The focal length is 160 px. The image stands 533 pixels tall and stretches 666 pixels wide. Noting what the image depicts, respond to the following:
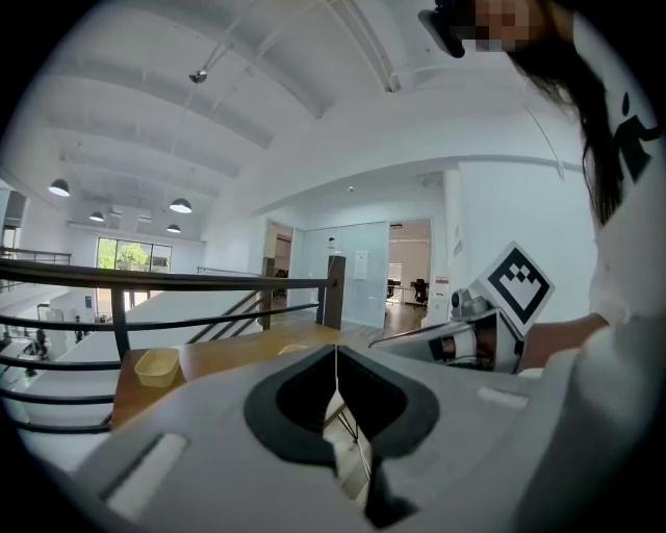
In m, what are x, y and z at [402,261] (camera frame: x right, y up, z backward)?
(2.304, 0.253, -5.137)

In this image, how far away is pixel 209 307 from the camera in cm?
170.8

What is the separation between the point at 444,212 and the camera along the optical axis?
2516 millimetres

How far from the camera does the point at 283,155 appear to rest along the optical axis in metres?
2.25

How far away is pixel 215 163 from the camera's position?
2.75 meters

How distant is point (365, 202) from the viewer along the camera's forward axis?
3245 mm

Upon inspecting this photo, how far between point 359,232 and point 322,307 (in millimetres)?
2400

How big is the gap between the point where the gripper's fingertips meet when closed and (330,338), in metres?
0.74

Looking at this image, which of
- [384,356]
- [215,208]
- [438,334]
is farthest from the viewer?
[215,208]

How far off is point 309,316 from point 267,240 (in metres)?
2.04

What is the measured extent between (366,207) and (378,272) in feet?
4.63

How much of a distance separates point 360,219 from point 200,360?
134.05 inches

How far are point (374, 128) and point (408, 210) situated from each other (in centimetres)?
182.1

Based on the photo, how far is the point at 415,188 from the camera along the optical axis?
274.9 centimetres

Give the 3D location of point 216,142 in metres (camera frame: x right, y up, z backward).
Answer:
(-2.371, 2.565, -2.202)

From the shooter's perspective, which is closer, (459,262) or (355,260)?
(459,262)

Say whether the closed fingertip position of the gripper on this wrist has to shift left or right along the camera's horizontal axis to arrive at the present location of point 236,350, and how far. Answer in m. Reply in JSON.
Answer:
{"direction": "left", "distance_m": 0.405}

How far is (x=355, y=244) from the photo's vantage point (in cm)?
347.2

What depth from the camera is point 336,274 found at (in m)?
1.64

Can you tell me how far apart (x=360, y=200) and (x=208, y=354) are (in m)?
3.55

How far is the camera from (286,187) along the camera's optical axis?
2.11 m

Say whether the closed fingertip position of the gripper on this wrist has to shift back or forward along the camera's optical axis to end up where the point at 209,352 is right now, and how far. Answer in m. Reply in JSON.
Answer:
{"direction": "forward", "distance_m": 0.361}

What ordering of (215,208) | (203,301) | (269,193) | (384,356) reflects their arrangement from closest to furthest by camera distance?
1. (384,356)
2. (203,301)
3. (269,193)
4. (215,208)

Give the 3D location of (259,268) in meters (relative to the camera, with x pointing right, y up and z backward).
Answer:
(-1.623, 0.025, -3.210)

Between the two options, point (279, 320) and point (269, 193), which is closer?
point (269, 193)

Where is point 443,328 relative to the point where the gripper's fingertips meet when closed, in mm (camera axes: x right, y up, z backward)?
(91, -1, -12)
